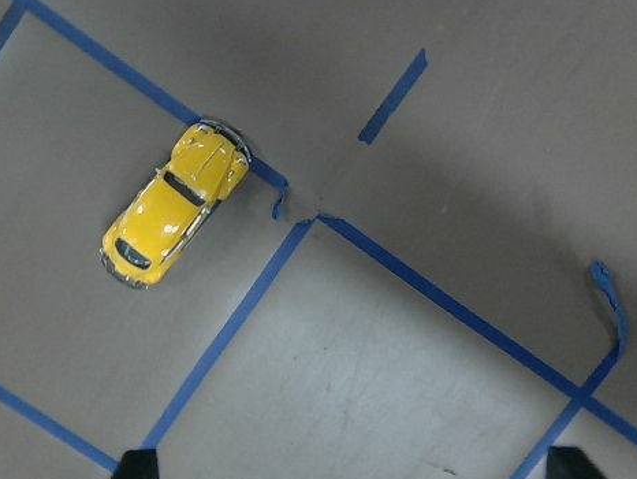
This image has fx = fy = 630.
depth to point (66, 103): 17 inches
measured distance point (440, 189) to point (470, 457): 8 inches
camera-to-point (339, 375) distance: 18 inches
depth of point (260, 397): 18 inches
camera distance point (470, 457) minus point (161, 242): 3 inches
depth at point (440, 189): 18 inches
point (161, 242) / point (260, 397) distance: 6 inches
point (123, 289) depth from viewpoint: 18 inches
